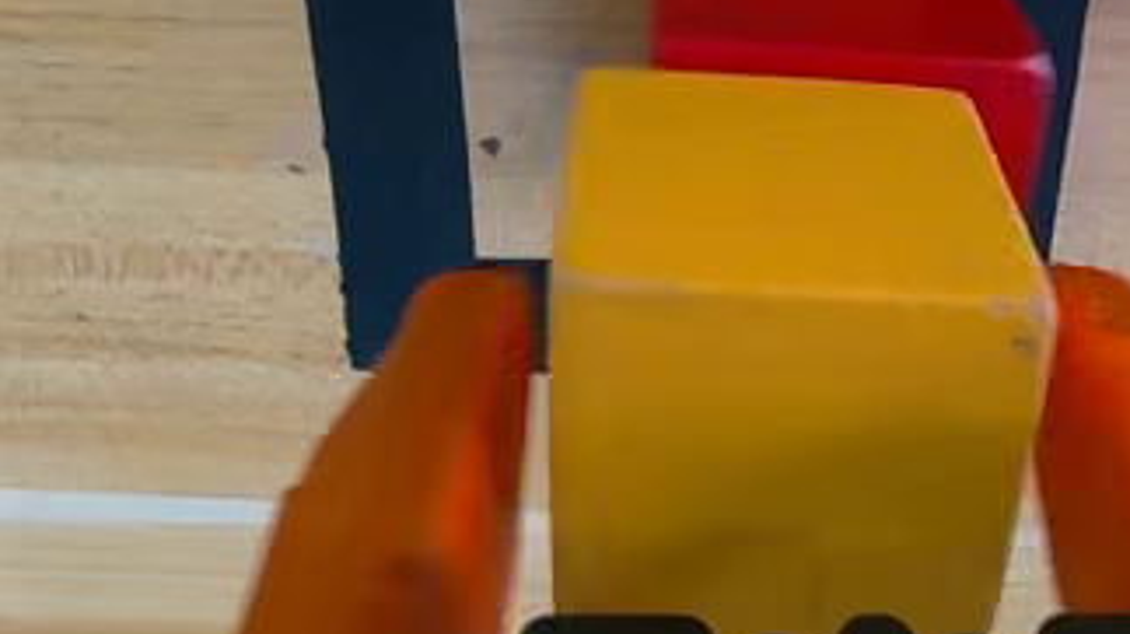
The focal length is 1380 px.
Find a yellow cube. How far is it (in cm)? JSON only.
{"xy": [792, 345], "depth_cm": 10.6}
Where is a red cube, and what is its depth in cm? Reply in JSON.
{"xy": [851, 26], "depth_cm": 14.2}
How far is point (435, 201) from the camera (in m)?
0.194
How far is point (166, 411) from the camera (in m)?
0.214
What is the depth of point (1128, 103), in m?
0.182
